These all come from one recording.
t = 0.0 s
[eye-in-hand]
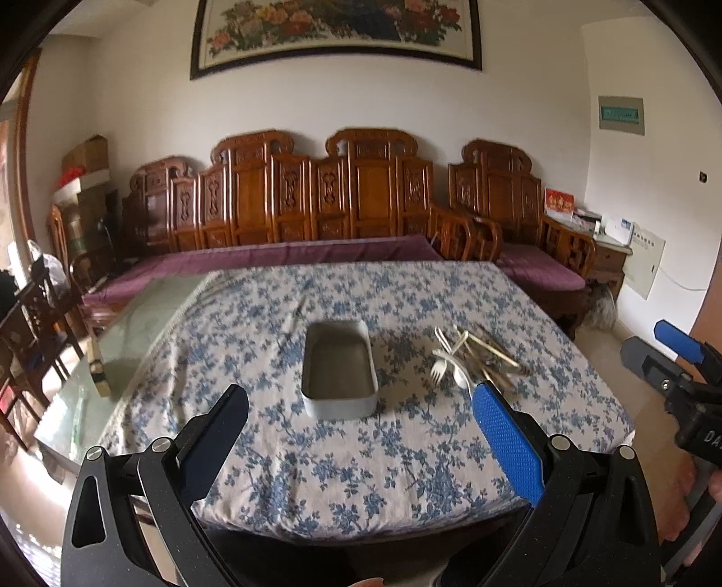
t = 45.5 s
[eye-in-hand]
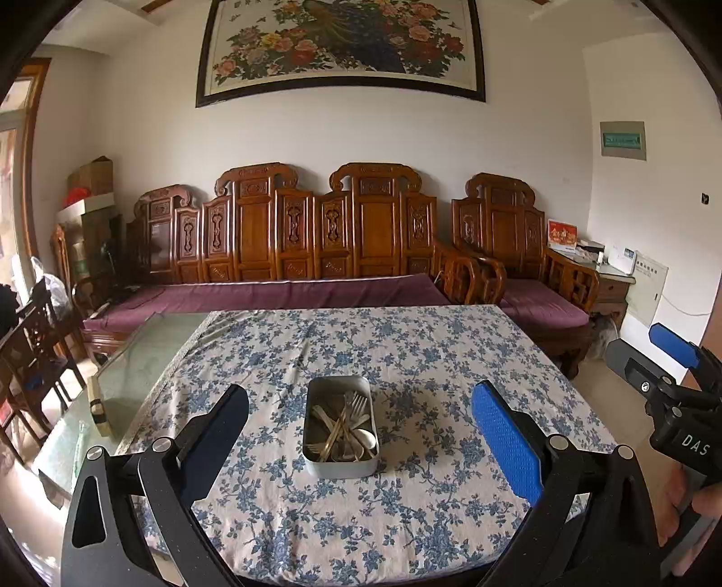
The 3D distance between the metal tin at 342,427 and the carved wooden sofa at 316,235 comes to 122.3 centimeters.
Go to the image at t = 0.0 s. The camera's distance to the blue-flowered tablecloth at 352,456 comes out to 36.7 centimeters.
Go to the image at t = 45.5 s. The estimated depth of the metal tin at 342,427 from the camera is 47.2 centimeters.
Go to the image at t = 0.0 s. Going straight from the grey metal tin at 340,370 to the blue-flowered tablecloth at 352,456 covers 18.6 centimeters.
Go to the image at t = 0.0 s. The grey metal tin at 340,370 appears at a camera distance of 52.3 centimeters.
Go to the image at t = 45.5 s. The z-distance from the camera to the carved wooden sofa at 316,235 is 150.5 centimeters.
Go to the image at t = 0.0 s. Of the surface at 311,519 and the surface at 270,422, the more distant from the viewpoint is the surface at 270,422.
